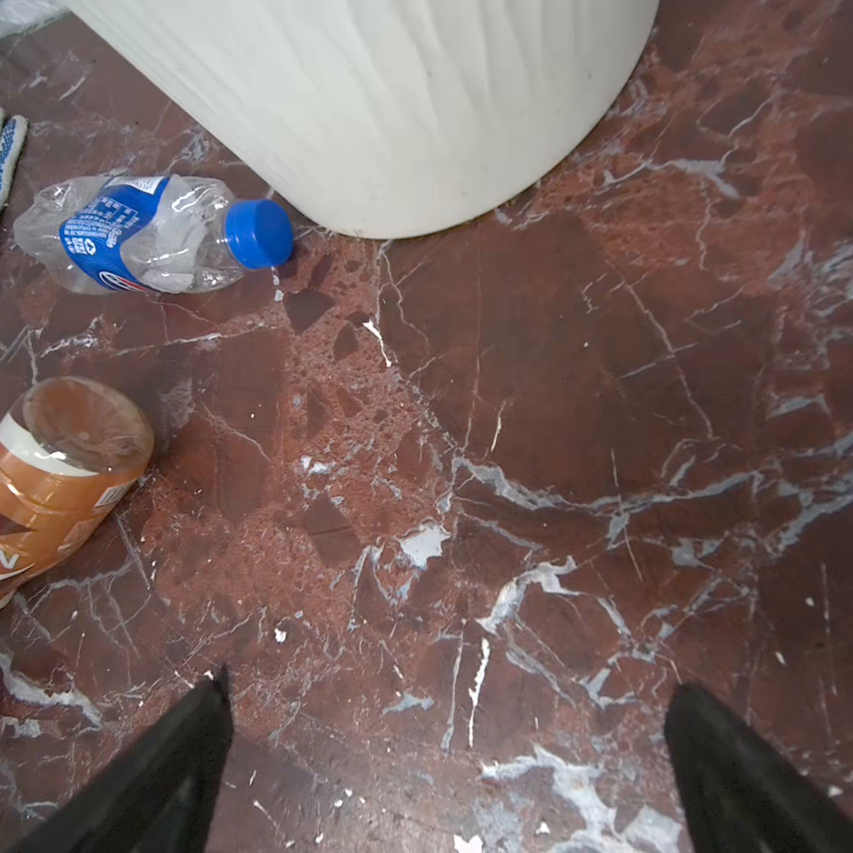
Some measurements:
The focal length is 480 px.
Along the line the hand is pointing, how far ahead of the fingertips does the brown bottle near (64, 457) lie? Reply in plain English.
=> The remaining forward travel before the fingers are even with the brown bottle is 12.0 cm.
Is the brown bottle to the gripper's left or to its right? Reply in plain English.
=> With the gripper as reference, the brown bottle sits to the left.
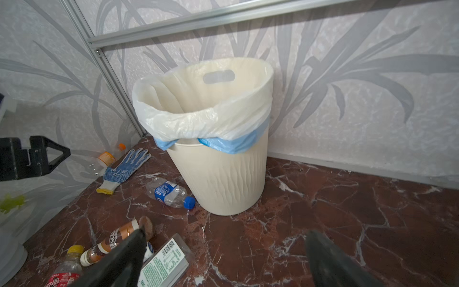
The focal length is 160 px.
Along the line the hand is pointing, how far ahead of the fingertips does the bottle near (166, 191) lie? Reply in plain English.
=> The remaining forward travel before the fingers are even with the bottle near (166, 191) is 29.7 cm.
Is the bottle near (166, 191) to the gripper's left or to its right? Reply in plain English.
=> With the gripper as reference, the bottle near (166, 191) sits to the left.
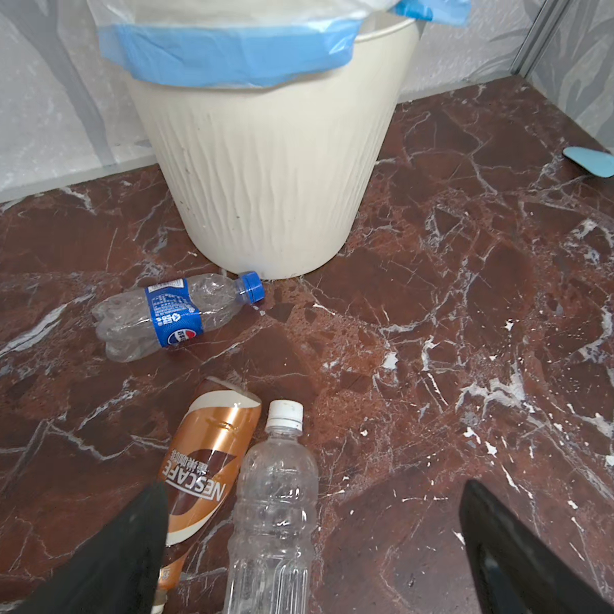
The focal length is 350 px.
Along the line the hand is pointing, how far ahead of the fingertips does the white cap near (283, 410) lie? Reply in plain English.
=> The remaining forward travel before the fingers are even with the white cap near (283, 410) is 16.2 cm.
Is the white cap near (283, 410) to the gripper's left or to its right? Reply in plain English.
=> With the gripper as reference, the white cap near (283, 410) sits to the left.
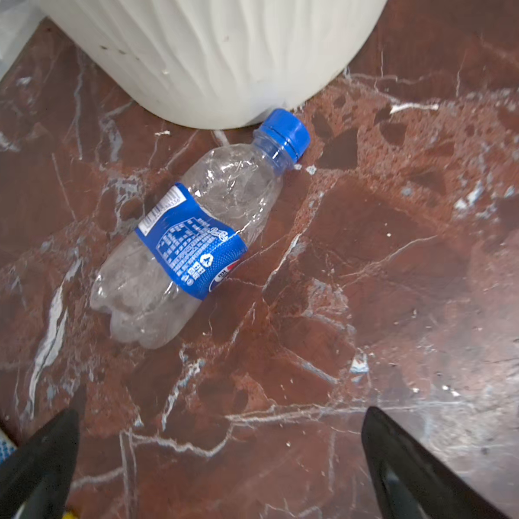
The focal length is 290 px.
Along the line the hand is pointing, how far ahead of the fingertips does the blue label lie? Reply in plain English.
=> The remaining forward travel before the fingers are even with the blue label is 8.1 cm.
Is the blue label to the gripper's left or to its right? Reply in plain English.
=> With the gripper as reference, the blue label sits to the left.
